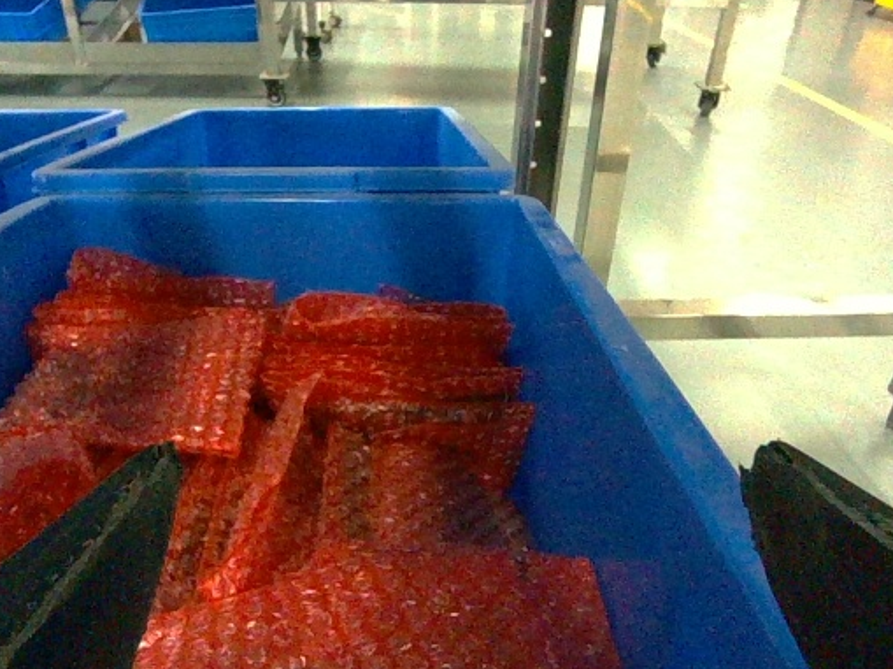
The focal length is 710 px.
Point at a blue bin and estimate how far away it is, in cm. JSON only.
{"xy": [250, 150], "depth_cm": 94.2}
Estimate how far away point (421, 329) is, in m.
0.417
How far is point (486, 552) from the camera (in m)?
0.265
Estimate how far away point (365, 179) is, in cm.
50.7
